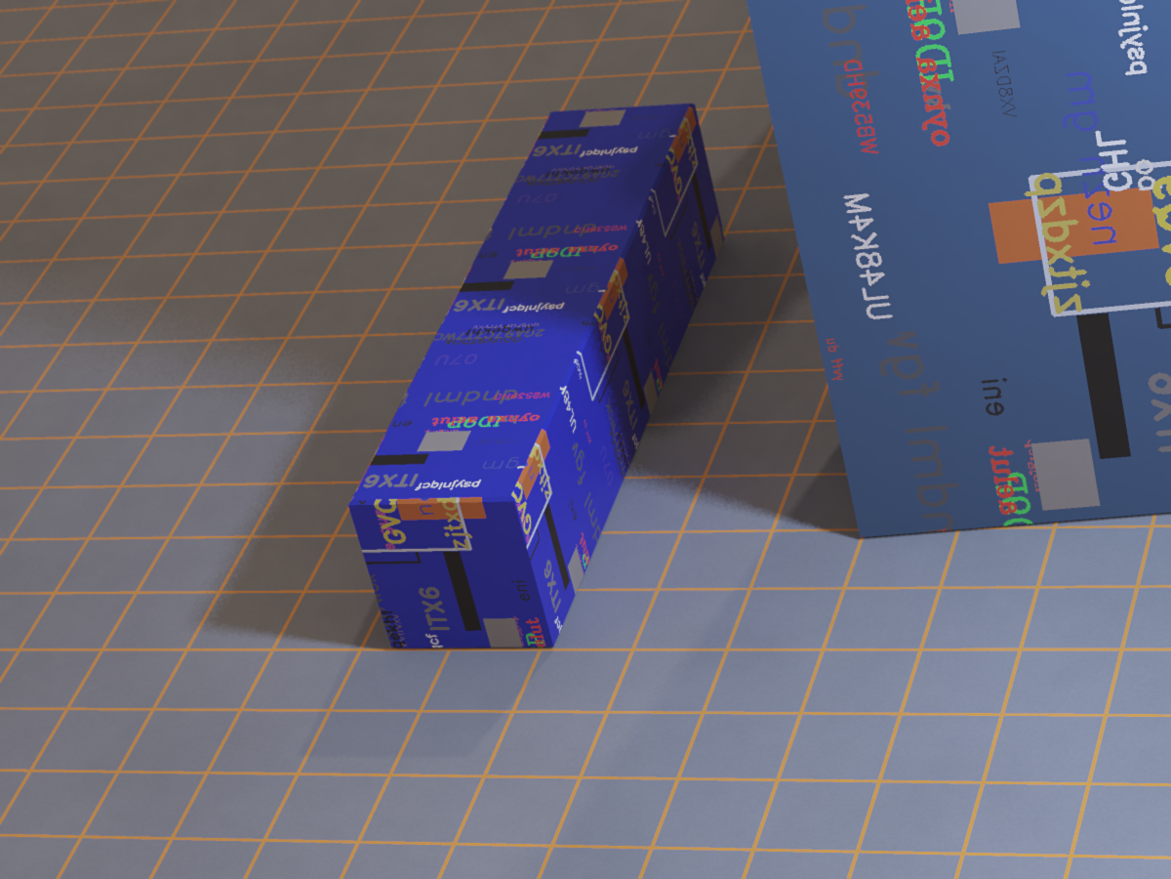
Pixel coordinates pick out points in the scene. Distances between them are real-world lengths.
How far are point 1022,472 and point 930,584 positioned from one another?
0.03 m

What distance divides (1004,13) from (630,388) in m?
0.17

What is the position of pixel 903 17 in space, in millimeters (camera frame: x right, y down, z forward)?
(65, -87, 750)

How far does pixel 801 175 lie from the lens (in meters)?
0.78

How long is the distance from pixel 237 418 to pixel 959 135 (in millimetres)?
243

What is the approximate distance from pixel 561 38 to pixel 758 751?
35.1 centimetres

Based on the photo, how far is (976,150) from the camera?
0.77 m

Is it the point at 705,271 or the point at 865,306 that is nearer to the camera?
the point at 865,306

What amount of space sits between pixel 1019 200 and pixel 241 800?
213 mm

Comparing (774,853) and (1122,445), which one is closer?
(774,853)

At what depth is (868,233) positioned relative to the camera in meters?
0.78

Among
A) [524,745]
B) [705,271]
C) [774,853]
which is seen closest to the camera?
[774,853]

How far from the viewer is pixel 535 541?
80.9cm

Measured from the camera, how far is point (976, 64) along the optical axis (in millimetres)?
754

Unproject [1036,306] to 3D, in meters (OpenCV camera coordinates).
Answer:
(0.097, -0.029, 0.785)

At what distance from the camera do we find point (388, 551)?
0.81m

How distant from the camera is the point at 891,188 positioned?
774mm

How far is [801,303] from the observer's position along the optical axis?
919mm

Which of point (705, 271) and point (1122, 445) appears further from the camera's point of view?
point (705, 271)

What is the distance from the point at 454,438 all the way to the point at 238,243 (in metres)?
0.20

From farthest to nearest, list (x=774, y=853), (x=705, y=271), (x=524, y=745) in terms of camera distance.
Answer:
(x=705, y=271) → (x=524, y=745) → (x=774, y=853)

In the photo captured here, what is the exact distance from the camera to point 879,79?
0.76 m

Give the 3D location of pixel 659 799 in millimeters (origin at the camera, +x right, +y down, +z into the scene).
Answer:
(15, 76, 767)
